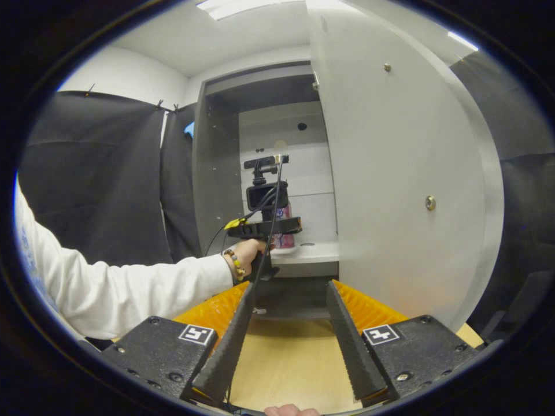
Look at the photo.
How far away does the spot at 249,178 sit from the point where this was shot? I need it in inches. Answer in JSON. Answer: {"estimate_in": 29.4}
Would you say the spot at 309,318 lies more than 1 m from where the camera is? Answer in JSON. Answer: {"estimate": false}
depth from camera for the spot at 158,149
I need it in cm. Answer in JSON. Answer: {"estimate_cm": 102.5}
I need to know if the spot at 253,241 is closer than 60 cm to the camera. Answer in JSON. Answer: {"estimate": true}
